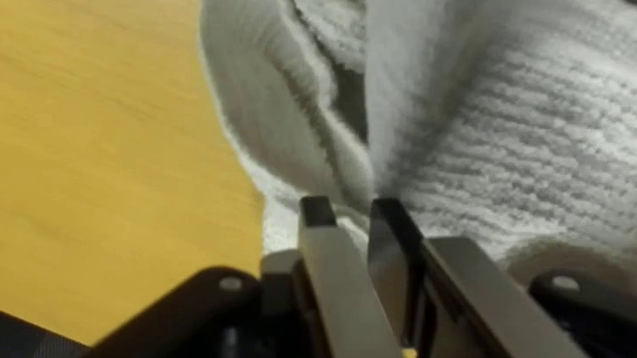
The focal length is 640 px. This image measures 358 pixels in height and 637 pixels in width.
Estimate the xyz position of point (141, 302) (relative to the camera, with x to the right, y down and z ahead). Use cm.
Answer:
(-11.4, 8.0, 40.5)

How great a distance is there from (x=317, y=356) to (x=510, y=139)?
0.286 feet

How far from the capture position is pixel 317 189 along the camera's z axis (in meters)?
0.20

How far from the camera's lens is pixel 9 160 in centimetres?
32.7

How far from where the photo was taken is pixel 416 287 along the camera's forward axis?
14.0cm

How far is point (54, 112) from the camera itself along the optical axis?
289mm

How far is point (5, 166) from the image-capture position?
332 mm

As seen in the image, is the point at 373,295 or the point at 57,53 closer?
the point at 373,295

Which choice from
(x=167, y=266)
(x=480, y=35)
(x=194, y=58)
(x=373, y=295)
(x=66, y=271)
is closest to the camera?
(x=373, y=295)

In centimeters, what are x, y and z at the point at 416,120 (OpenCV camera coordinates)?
(2.4, -1.5, 16.2)

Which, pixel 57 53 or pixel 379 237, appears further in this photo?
pixel 57 53

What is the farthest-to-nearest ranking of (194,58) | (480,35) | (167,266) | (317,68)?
(167,266) → (194,58) → (317,68) → (480,35)

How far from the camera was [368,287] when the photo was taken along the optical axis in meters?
0.12

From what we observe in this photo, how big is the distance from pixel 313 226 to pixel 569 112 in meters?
0.07

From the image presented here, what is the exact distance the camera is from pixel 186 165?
29.4 centimetres

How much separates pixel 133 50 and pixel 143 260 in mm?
156

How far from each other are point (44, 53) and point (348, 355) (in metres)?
0.22

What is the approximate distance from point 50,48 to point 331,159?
14.2cm

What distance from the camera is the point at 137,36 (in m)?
0.24

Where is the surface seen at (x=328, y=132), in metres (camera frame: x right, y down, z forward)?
(0.003, -0.014, 0.197)

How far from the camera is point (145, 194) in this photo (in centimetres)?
31.9

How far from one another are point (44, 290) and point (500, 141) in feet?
1.20

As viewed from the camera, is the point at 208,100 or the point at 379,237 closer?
the point at 379,237
